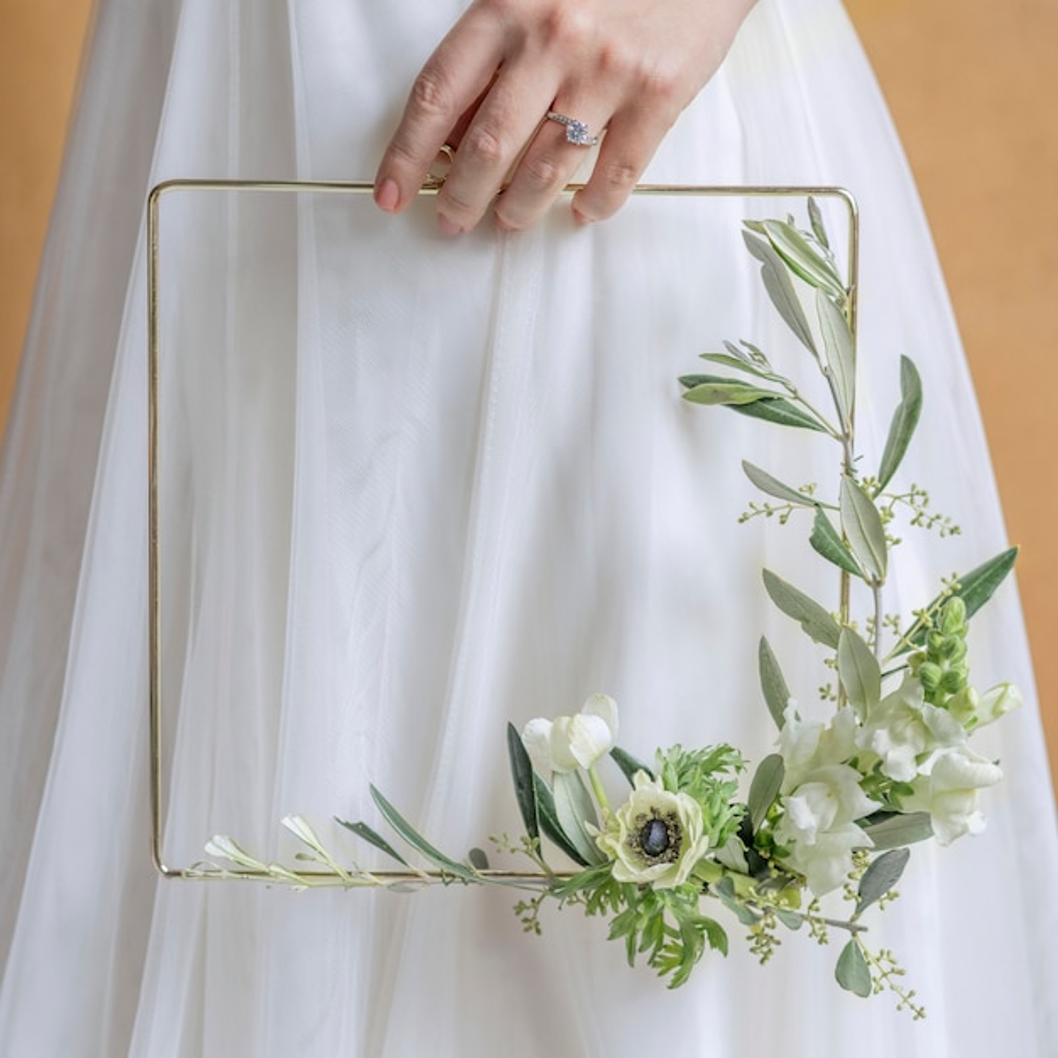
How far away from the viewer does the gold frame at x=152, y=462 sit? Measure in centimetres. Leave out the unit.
75.7
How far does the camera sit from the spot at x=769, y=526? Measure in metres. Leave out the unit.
0.770
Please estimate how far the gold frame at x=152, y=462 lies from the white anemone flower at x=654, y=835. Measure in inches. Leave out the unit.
9.3
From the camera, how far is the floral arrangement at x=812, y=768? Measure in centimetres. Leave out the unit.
69.9
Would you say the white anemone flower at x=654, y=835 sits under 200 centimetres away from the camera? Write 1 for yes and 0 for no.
1
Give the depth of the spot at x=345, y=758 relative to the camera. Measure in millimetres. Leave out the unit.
743
